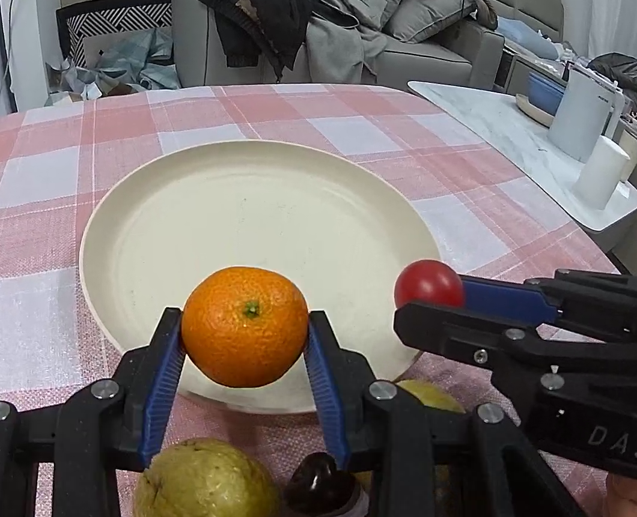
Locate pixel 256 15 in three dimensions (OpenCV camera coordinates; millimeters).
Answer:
(-133, -609, 777)

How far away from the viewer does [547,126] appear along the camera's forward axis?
893 millimetres

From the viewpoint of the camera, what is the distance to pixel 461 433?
0.076 metres

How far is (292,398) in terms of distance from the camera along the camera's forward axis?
15.2 cm

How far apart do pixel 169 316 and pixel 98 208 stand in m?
0.110

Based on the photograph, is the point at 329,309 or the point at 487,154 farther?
the point at 487,154

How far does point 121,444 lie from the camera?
65mm

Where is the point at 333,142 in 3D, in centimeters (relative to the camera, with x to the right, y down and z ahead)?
(1.6, -10.9, 33.8)

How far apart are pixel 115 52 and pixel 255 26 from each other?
0.906 m

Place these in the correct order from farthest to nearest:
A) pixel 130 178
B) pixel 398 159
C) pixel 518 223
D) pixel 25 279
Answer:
pixel 398 159
pixel 518 223
pixel 130 178
pixel 25 279

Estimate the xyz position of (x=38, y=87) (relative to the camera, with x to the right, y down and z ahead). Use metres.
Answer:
(-0.900, -0.555, 0.853)

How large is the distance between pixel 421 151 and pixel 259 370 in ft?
1.042

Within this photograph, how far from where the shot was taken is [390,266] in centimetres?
22.6

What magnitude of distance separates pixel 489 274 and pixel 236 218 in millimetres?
181

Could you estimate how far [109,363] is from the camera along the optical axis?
0.147 metres

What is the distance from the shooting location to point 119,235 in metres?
0.188

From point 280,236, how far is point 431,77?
1338 mm

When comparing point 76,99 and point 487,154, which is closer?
point 487,154

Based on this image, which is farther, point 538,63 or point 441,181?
point 538,63

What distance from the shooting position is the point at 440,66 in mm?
1258

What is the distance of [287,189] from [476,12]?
157.6 cm

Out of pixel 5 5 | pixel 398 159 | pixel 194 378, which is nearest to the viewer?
pixel 194 378

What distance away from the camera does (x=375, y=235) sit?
0.241m
